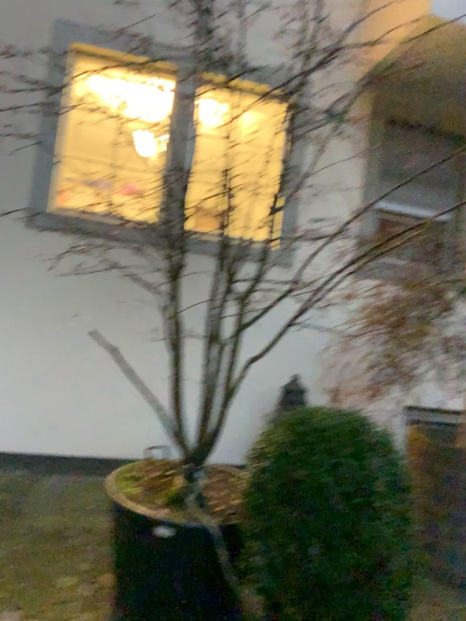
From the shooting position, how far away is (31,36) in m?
3.73

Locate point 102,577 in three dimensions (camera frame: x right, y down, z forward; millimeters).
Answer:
(-590, 1241, 2334)

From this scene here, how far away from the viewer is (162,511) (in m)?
2.08

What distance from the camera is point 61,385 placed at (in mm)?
3738

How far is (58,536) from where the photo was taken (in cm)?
264

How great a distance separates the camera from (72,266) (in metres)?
3.71

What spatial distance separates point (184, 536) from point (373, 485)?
0.81 meters

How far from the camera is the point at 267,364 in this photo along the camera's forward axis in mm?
3850

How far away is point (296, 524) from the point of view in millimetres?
1616

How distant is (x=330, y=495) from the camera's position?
5.26ft

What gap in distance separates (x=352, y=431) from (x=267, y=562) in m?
0.50

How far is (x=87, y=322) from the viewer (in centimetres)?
380

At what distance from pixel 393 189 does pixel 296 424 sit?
2770mm

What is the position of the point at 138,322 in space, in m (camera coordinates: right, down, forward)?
(-0.71, 0.14, 3.92)

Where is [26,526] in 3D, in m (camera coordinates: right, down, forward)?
(-1.09, 1.19, 2.74)

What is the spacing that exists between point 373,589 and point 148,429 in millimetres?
2554

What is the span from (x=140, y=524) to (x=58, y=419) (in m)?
1.84

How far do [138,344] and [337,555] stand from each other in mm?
2609
